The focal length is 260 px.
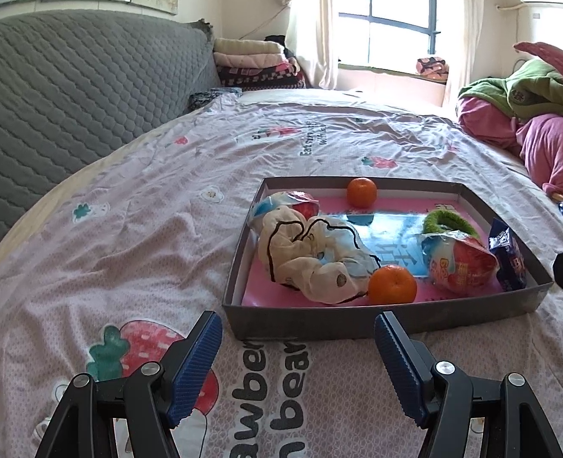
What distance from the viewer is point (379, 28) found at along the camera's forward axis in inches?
99.07

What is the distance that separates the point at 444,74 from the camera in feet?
7.18

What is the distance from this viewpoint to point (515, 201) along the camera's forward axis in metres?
0.36

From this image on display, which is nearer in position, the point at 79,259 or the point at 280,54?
the point at 79,259

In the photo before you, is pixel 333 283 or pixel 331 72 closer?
pixel 333 283

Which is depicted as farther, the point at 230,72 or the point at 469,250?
the point at 230,72

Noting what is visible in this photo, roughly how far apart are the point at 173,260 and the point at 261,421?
0.19 m

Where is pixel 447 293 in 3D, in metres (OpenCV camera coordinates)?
(0.146, 0.056, 0.194)

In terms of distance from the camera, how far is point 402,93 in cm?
244.7

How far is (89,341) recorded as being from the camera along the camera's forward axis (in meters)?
0.16

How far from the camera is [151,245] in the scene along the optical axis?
0.905 ft

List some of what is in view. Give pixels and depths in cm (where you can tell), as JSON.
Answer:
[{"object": "cream scrunchie", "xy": [305, 252], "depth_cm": 19.9}, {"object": "bed sheet", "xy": [135, 252], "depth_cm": 26.6}, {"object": "shallow grey box", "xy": [348, 324], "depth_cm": 16.8}, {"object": "red snack bag", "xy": [460, 265], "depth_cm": 17.0}, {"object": "blue snack packet", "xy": [509, 256], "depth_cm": 16.2}, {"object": "green ring", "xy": [450, 222]}]

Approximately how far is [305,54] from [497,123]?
206.7cm

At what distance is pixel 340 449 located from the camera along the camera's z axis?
0.366 ft

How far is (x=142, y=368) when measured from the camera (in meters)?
0.07

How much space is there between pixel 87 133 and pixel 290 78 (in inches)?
60.41

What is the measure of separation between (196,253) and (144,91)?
921mm

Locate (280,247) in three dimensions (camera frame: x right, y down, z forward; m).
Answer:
(-0.001, 0.013, 0.185)
